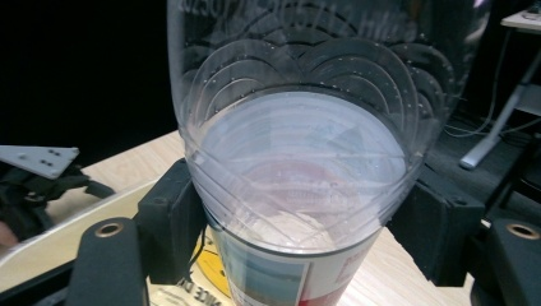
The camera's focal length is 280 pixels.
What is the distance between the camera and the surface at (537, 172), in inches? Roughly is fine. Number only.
34
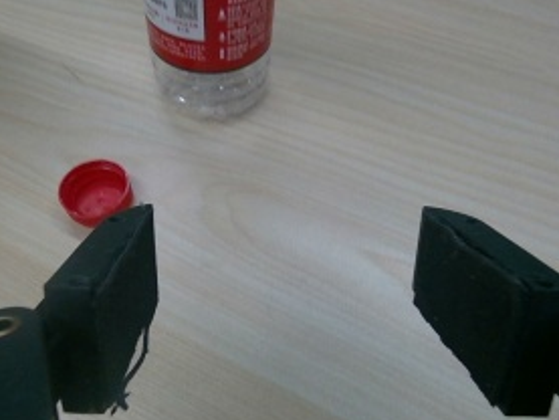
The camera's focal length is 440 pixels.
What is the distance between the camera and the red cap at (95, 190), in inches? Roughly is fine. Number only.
8
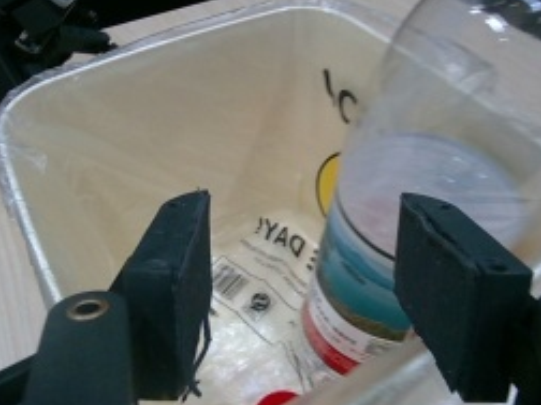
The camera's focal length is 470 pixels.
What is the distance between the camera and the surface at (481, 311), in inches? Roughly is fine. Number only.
3
